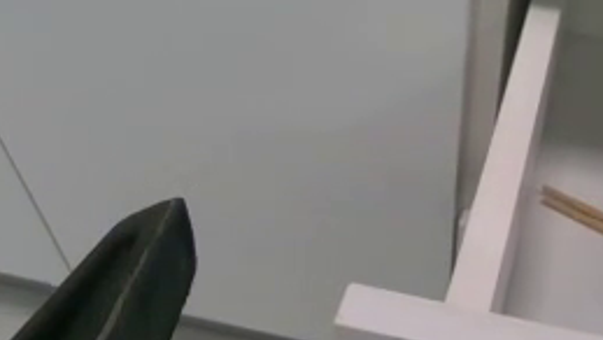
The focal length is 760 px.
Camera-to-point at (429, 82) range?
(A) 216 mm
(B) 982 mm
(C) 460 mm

(C)

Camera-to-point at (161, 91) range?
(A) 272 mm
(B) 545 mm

(B)

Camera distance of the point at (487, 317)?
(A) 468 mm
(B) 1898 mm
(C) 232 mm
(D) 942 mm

(C)

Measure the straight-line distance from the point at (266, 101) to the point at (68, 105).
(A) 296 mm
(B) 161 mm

(B)

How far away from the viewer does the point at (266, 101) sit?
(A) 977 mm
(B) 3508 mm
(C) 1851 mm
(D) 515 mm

(D)

